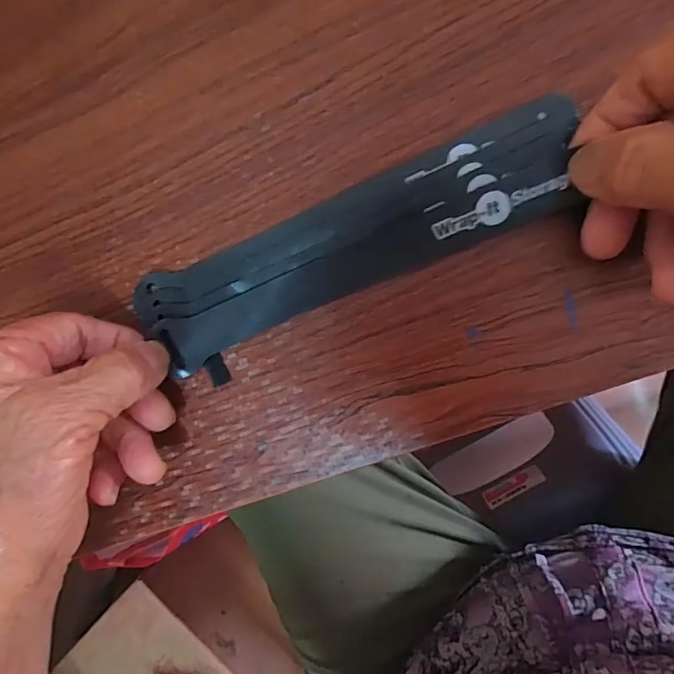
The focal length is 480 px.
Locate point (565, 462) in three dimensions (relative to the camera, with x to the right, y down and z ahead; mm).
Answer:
(231, 126, 485)

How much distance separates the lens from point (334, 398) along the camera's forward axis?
0.213m

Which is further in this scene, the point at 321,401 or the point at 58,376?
the point at 321,401

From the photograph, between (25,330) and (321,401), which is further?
(321,401)

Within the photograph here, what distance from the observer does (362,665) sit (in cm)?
32.6

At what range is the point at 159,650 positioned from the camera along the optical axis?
1.913ft

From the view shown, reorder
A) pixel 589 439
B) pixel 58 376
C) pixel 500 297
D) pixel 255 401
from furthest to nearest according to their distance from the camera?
pixel 589 439, pixel 255 401, pixel 500 297, pixel 58 376

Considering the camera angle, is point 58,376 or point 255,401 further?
point 255,401

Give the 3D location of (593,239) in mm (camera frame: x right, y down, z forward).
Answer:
(95, -36, 178)

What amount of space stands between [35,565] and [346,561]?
0.202 meters

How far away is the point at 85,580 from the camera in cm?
78.0

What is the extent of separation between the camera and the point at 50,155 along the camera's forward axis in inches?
8.47

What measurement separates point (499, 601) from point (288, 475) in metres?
0.171

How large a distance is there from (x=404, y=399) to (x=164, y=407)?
106mm

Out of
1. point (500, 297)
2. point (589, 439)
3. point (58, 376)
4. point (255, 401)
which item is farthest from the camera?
point (589, 439)

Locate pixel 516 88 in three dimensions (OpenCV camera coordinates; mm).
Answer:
(71, -99, 190)

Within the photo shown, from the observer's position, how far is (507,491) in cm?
46.9

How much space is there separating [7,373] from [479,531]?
323mm

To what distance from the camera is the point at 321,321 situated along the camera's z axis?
20.9 centimetres

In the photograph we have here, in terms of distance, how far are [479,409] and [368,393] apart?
4.7 cm

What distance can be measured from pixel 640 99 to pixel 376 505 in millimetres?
266

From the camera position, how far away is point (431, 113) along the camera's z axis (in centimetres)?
19.5

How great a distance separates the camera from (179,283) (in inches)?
8.56
